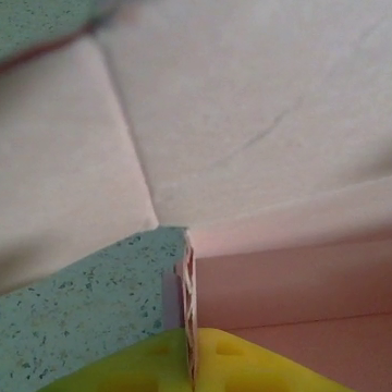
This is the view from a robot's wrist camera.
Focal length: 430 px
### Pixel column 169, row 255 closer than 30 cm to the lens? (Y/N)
Y

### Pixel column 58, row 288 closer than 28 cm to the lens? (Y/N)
Y

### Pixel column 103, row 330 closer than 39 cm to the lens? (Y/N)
Y

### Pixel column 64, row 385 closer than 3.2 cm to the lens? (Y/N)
N

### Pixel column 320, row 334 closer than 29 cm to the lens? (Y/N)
Y

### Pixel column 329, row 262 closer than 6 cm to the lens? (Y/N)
N

